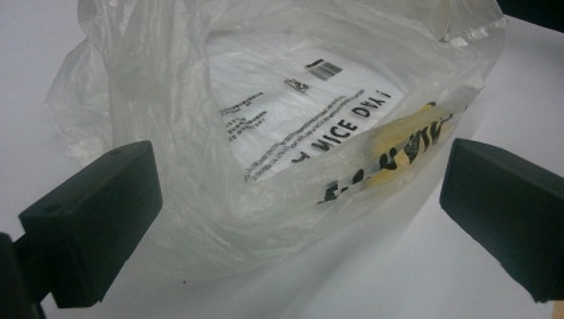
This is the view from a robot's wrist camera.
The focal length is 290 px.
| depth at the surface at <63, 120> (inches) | 7 |
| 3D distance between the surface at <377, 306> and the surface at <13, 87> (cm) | 28 |
